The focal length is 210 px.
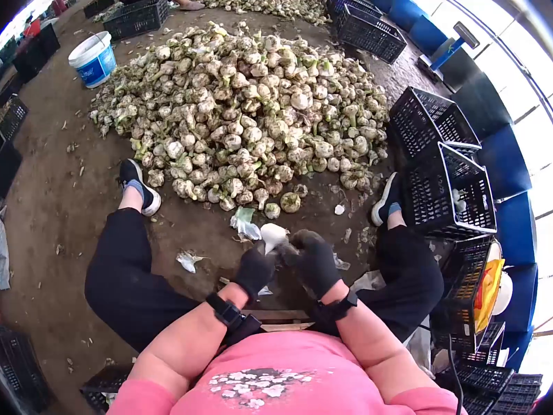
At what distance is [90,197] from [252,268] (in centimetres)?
73.5

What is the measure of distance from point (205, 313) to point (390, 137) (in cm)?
98.4

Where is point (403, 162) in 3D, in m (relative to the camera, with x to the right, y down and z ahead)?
(0.539, -0.194, 0.779)

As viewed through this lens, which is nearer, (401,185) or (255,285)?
(255,285)

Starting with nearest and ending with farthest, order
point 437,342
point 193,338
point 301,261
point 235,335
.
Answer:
point 193,338 < point 235,335 < point 301,261 < point 437,342

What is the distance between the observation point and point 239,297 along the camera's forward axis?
13.01 inches

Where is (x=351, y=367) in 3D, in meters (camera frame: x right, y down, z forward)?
(0.110, 0.229, 0.229)

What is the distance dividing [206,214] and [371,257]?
0.617 m

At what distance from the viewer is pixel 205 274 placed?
60.7 cm

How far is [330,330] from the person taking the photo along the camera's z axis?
1.170 feet

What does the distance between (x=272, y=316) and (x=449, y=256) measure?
82.2 centimetres

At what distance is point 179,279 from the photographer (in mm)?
593

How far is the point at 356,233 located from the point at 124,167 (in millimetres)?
889

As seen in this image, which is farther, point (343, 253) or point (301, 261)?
point (343, 253)

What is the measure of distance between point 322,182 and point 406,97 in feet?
1.803

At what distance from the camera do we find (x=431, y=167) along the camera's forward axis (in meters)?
0.623

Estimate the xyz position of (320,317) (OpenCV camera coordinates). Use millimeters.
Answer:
(87, 212, 366)

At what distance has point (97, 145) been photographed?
613 millimetres

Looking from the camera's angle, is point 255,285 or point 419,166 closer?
point 255,285

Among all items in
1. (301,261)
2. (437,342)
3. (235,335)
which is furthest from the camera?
(437,342)

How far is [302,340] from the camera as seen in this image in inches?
11.36

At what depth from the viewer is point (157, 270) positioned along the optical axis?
1.932 feet

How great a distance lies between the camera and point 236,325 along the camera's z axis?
325mm
